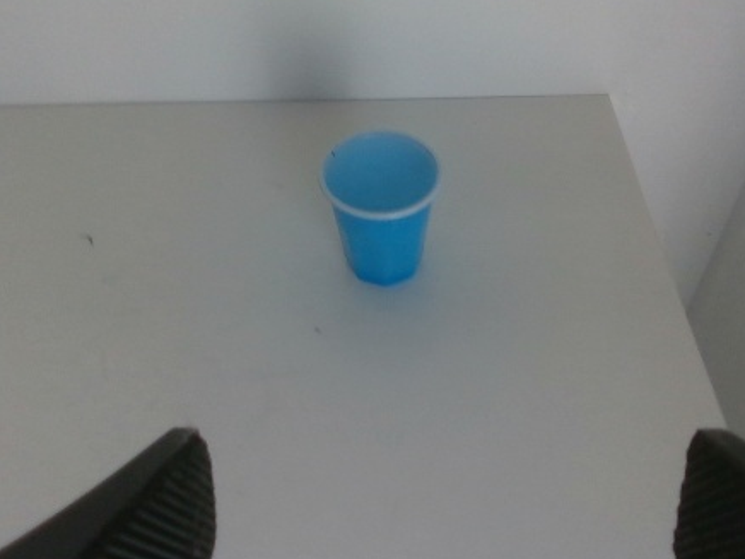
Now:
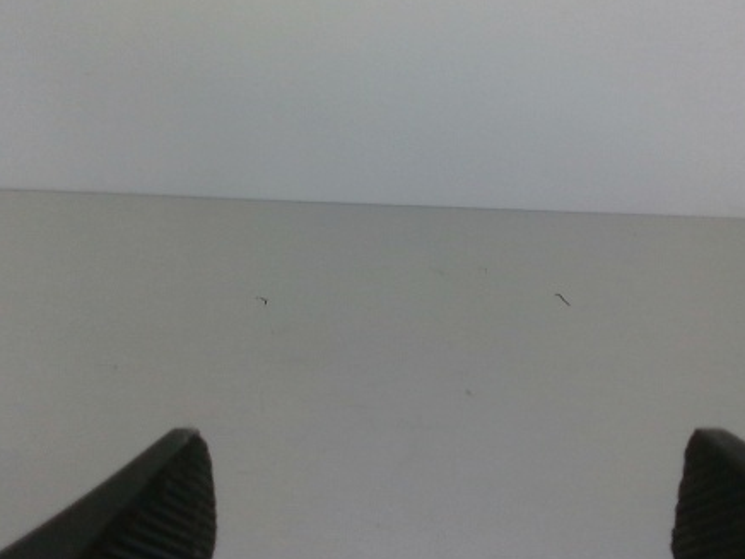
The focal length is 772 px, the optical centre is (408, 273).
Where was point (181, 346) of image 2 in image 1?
[27, 336]
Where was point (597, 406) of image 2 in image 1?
[458, 342]
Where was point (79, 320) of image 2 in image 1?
out of view
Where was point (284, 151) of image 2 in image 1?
[103, 82]
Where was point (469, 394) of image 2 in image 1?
[334, 347]
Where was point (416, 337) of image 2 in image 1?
[276, 290]
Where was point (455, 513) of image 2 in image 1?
[331, 479]
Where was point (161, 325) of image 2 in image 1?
[0, 314]
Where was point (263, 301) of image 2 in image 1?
[109, 269]
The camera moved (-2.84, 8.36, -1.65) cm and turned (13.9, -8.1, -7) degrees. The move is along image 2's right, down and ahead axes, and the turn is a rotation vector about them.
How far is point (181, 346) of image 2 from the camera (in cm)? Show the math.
In image 1: (27, 336)
Lens distortion: small
Corrected for the turn = (27, 336) rotated by (-13.9, 8.1, 7) degrees = (126, 482)
Parallax in y = 482 - 346 = 136 px
Pixels from centre = 482 - 273 = 209 px
Depth = (focal length * move down - pixels from centre * move ahead) / parallax = (772 * 8.36 - 209 * (-1.65)) / 136 = (6453.92 - (-344.85)) / 136 = 6798.77 / 136 = 50.0 cm
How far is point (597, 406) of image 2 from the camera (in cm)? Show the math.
In image 1: (458, 342)
Lens distortion: small
Corrected for the turn = (458, 342) rotated by (-13.9, 8.1, 7) degrees = (554, 555)
Parallax in y = 555 - 406 = 149 px
Pixels from centre = 555 - 273 = 282 px
Depth = (focal length * move down - pixels from centre * move ahead) / parallax = (772 * 8.36 - 282 * (-1.65)) / 149 = (6453.92 - (-465.3)) / 149 = 6919.22 / 149 = 46.4 cm
